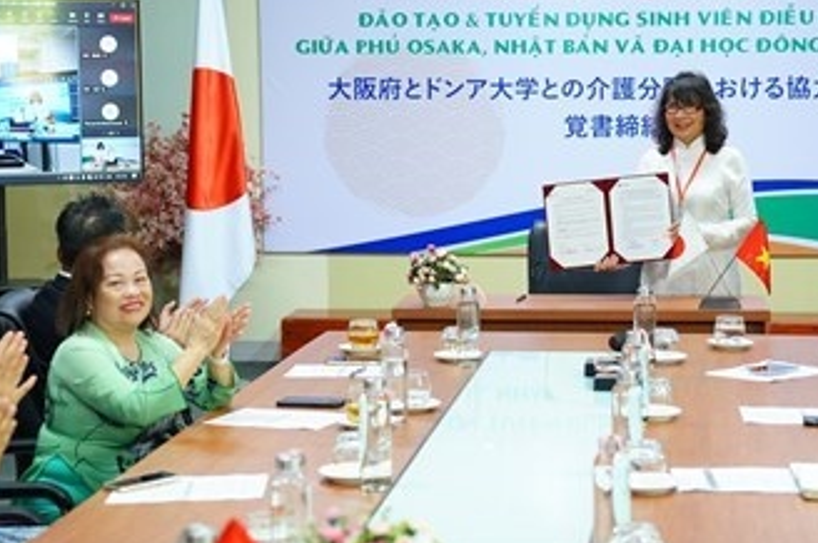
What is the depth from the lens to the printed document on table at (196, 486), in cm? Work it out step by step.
Edge pixels: (109, 493), (267, 487)
Real size across the line of sight ≈ 30.3 cm
Size in pixels = √((267 - 109)² + (493 - 487)²) = 158 px
Focal length ≈ 1410 px
Distance from the camera = focal length × real size / size in pixels = 1410 × 30.3 / 158 = 270.4 cm
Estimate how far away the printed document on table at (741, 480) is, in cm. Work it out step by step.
Edge pixels: (673, 480), (794, 480)
Real size across the line of sight ≈ 23.8 cm
Size in pixels = 794 - 673 = 121 px
Distance from the camera = focal length × real size / size in pixels = 1410 × 23.8 / 121 = 277.3 cm
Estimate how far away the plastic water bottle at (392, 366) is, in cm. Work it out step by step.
Edge pixels: (394, 321), (393, 423)
Real size across the line of sight ≈ 24.2 cm
Size in pixels = √((394 - 393)² + (423 - 321)²) = 102 px
Distance from the camera = focal length × real size / size in pixels = 1410 × 24.2 / 102 = 334.5 cm
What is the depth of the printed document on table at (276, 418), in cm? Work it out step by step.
Edge pixels: (217, 416), (343, 421)
Real size across the line of sight ≈ 30.0 cm
Size in pixels = √((343 - 217)² + (421 - 416)²) = 126 px
Distance from the camera = focal length × real size / size in pixels = 1410 × 30.0 / 126 = 335.7 cm
